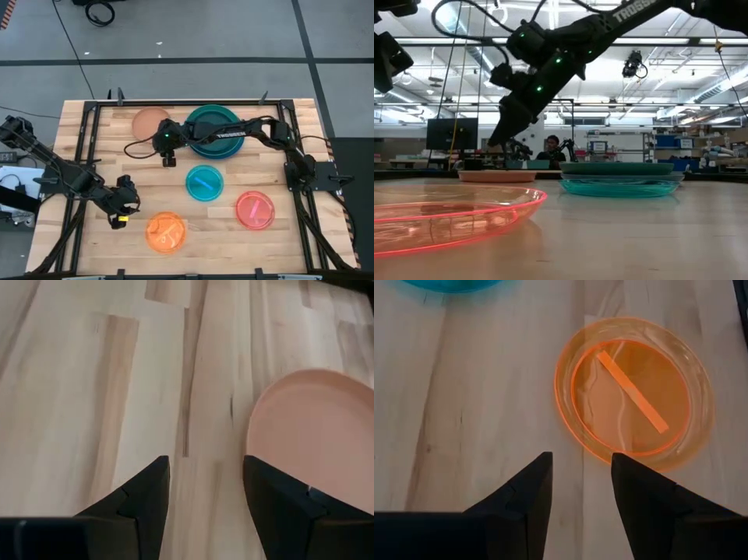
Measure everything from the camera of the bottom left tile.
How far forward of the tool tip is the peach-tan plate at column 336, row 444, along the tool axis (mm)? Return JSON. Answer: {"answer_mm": 118}
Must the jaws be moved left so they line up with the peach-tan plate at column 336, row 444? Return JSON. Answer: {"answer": false}
